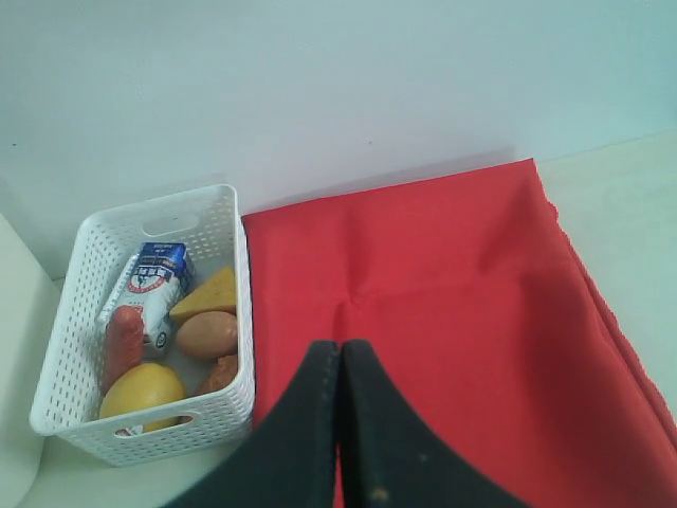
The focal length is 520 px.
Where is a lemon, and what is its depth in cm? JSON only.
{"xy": [151, 385], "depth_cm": 39.2}
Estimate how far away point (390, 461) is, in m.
0.07
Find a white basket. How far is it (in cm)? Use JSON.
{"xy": [203, 214], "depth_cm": 50.0}
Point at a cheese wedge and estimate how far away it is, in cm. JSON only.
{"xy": [215, 295], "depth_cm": 46.3}
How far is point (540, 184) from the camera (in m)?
0.51
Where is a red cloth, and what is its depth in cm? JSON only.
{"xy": [457, 272], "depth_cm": 47.0}
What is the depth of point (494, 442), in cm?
36.7
